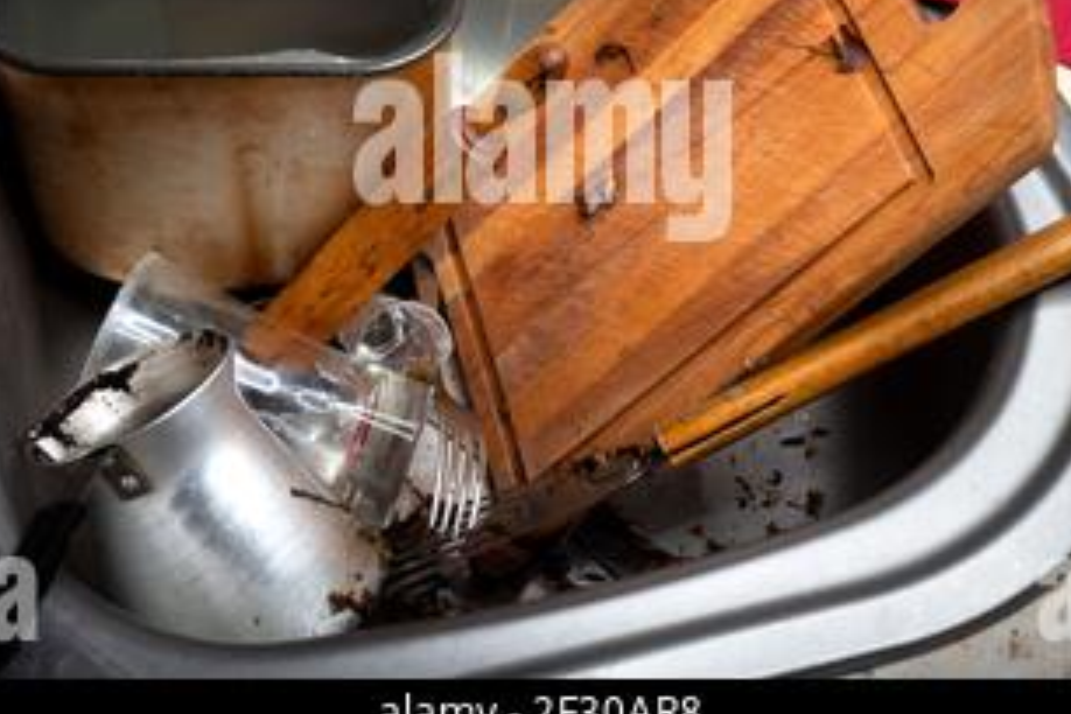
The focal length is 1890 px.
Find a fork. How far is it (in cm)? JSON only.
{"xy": [456, 470], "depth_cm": 73.2}
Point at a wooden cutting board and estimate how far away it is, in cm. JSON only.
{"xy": [803, 134], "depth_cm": 68.2}
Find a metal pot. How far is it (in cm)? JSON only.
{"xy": [211, 15], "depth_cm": 78.5}
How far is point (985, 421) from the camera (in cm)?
66.0
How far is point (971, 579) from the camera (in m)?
0.626
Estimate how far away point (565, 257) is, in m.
0.737
